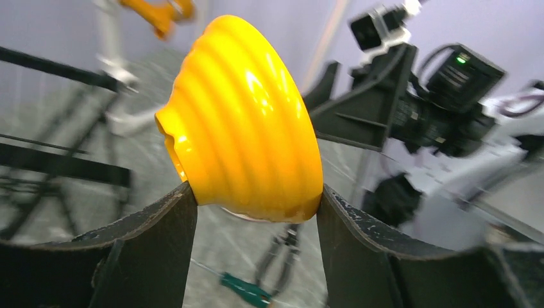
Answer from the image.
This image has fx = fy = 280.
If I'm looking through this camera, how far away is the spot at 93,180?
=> 46.3 cm
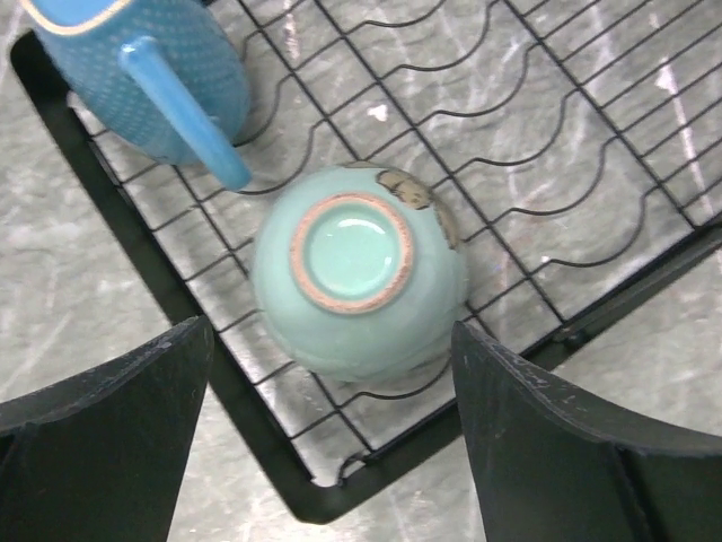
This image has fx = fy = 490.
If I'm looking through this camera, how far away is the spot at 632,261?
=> 29.0 cm
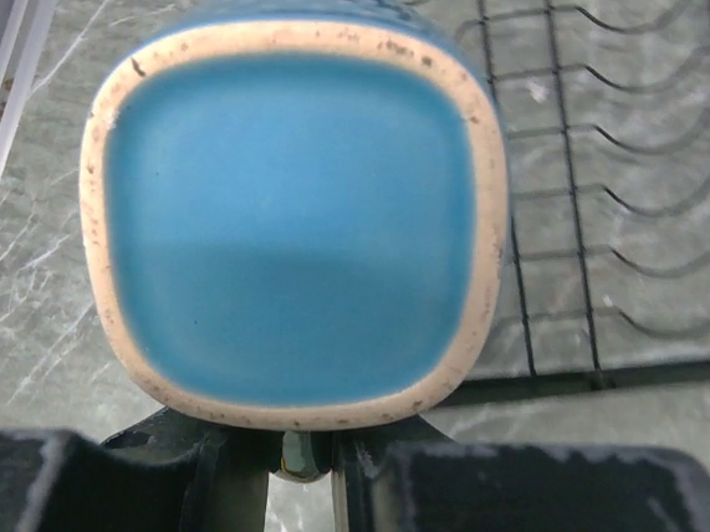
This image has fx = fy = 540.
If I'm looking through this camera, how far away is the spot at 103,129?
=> 6.3 cm
